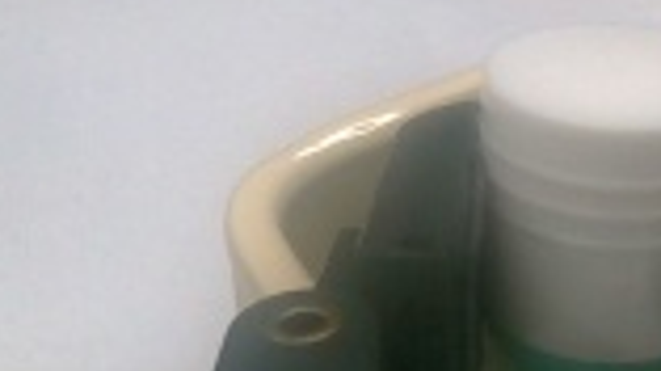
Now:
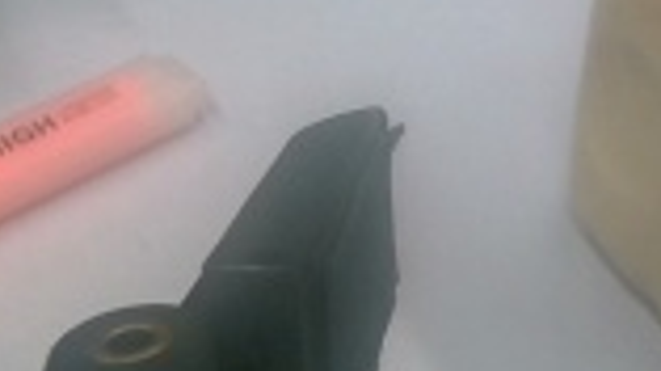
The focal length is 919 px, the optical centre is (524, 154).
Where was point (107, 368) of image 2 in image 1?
on the gripper
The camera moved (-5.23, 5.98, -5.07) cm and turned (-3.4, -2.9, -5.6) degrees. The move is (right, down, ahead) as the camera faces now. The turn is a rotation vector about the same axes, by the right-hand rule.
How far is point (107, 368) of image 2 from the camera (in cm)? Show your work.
Same point in image 1: it moves with the camera, so can't triangulate
Depth by eye: about 6.7 cm
